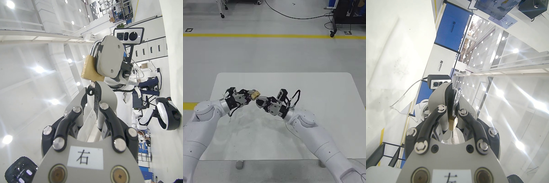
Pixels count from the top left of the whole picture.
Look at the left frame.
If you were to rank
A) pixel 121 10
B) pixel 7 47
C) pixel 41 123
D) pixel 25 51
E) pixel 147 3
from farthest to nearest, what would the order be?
pixel 121 10, pixel 41 123, pixel 25 51, pixel 7 47, pixel 147 3

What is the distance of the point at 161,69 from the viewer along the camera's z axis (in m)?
2.436

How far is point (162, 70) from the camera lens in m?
2.367

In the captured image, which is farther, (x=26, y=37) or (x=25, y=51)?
(x=25, y=51)

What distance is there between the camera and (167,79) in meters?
2.186

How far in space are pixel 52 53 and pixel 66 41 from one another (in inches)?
47.40

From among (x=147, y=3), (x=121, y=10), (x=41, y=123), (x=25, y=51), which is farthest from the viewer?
(x=121, y=10)

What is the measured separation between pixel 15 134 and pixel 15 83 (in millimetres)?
2008

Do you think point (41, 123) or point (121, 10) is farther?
point (121, 10)

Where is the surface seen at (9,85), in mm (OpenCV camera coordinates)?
(-3133, -211, 2776)

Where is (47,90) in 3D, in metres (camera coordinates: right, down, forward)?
(-2.120, -0.067, 3.841)

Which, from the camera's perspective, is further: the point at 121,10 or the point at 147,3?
the point at 121,10

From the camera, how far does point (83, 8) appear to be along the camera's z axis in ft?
17.785

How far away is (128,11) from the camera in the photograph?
4.392 m

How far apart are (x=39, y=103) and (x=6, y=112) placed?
1260 mm

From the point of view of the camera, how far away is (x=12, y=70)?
2.759 m

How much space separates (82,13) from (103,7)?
57.89 inches

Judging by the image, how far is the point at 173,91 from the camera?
360 millimetres

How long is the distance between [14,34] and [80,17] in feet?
15.150

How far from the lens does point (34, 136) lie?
3496mm

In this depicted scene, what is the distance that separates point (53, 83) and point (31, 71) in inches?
44.89

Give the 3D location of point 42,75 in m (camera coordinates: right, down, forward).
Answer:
(-2.273, -0.762, 3.635)

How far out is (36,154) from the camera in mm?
3446
